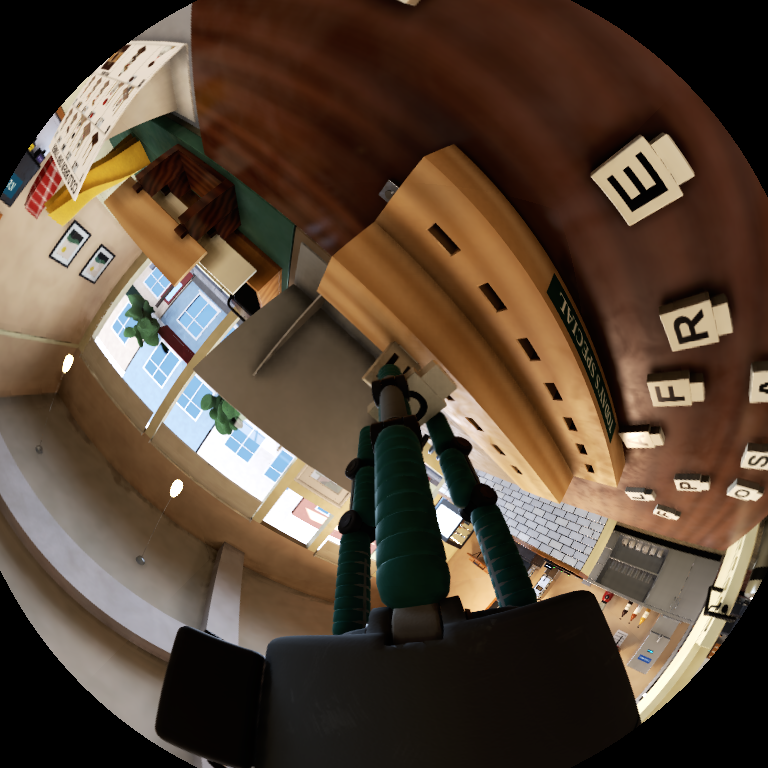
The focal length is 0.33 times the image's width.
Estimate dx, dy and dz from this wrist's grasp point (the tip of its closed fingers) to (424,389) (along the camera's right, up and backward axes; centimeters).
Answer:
(1.6, 2.1, 0.4)

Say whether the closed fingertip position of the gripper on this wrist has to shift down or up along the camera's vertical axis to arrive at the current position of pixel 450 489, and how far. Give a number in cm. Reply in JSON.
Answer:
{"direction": "down", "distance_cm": 3.1}

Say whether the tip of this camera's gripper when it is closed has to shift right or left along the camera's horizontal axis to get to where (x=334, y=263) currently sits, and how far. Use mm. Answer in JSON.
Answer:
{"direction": "left", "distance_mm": 48}

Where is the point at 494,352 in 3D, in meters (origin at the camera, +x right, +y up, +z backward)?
(0.104, 0.030, -0.226)

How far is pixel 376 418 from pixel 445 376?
0.056 metres

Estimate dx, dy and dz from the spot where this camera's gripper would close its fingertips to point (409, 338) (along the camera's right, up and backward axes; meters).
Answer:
(0.009, 0.061, -0.029)

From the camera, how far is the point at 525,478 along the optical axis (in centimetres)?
30.7

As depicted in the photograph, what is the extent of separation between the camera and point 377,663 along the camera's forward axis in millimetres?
23

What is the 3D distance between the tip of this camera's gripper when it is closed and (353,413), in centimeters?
33.9

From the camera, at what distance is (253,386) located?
1.279ft

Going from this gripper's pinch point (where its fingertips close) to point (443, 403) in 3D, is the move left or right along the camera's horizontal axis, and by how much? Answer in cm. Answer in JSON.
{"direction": "right", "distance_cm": 3.0}

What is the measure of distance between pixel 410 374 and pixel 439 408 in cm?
3.4

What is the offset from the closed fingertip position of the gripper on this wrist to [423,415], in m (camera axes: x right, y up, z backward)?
(0.017, 0.002, -0.005)

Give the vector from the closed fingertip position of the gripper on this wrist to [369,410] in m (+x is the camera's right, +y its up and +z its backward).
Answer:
(-0.021, 0.006, -0.002)

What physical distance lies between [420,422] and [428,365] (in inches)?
1.63

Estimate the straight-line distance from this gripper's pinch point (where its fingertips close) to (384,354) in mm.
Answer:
70

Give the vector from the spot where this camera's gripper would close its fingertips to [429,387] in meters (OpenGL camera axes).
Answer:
(0.019, 0.022, 0.004)

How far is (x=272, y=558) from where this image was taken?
3273 millimetres

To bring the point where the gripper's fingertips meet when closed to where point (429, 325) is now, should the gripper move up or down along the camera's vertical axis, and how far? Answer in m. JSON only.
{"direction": "up", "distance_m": 0.071}

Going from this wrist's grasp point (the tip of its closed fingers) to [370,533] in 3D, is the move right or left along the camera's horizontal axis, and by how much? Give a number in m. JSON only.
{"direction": "left", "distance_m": 0.018}
